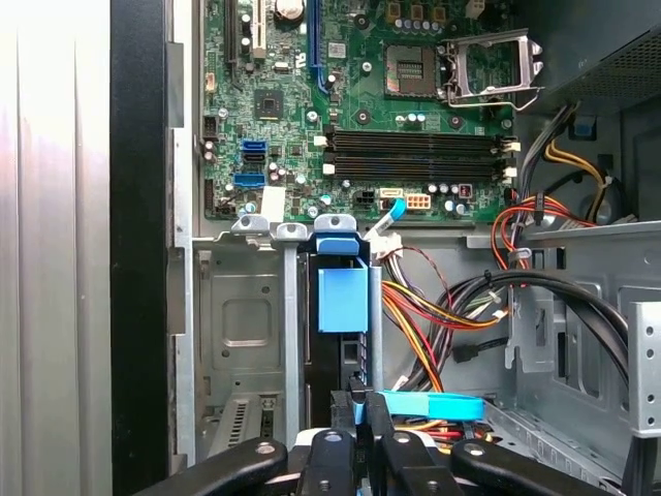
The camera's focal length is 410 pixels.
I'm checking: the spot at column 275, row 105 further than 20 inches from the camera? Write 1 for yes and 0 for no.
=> 0
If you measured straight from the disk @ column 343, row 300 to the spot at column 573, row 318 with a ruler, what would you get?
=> 10 inches
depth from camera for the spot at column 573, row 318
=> 13 inches
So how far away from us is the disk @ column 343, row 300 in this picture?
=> 7 inches
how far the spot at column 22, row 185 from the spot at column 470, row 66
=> 14 inches
